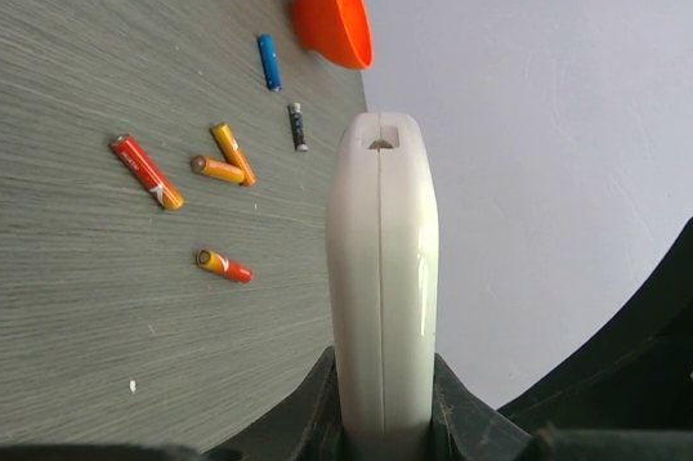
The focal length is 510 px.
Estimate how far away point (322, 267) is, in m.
0.46
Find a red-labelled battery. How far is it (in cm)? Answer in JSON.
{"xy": [125, 146], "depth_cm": 23.3}
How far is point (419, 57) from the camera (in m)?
0.73
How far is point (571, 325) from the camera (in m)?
0.71
